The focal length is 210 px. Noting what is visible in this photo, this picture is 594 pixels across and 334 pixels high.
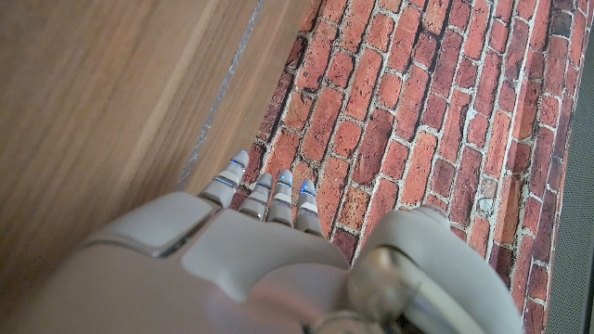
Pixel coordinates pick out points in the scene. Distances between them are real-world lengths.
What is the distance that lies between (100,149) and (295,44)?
518mm

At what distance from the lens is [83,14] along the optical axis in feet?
0.283

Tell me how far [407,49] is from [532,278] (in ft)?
2.102

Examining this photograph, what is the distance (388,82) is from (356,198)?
0.950 feet

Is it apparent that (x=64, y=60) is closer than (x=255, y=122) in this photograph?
Yes

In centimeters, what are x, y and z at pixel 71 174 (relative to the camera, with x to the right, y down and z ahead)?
(-11.6, 0.0, 10.5)

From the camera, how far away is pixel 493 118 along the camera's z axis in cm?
57.1

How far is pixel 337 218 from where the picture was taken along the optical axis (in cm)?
48.9

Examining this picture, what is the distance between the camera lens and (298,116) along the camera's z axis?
1.677 ft

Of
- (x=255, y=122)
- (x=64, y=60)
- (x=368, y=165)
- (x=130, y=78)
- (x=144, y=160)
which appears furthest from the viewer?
(x=368, y=165)

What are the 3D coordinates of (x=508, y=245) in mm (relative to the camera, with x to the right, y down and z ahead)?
(536, 171, 535)

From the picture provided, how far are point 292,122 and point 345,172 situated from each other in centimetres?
17.1

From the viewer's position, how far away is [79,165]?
107mm

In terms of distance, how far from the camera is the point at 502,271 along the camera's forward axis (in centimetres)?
52.6

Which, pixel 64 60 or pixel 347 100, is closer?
pixel 64 60

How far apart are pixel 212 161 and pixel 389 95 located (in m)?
0.460

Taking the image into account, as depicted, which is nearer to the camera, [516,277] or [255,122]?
[255,122]

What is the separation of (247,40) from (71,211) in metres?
0.226

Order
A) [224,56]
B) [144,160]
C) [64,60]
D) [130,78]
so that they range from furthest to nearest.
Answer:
[224,56], [144,160], [130,78], [64,60]

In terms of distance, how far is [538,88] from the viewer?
0.601m

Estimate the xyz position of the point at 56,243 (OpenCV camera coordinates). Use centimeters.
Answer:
(-13.0, 3.4, 11.0)

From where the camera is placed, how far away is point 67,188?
0.347ft

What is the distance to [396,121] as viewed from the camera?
20.72 inches
